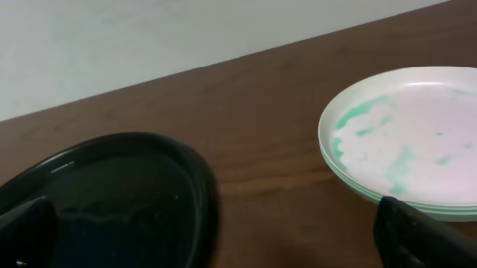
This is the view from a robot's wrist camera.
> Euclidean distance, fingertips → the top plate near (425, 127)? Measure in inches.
The top plate near (425, 127) sits 11.5 in from the gripper's fingertips.
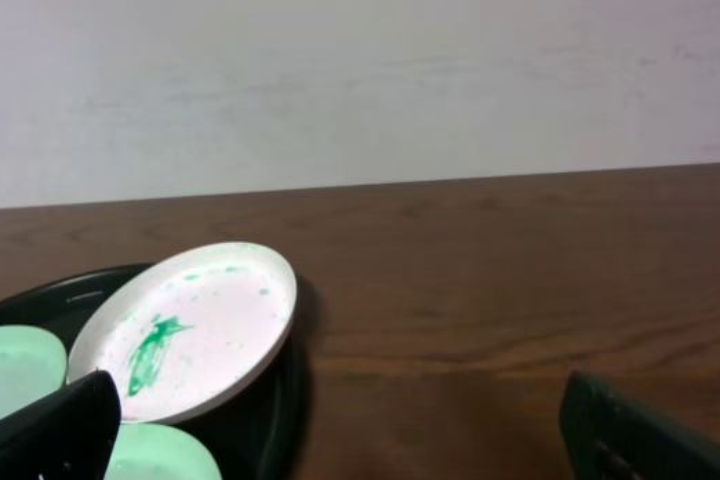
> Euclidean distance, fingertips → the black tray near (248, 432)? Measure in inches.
The black tray near (248, 432) sits 8.5 in from the gripper's fingertips.
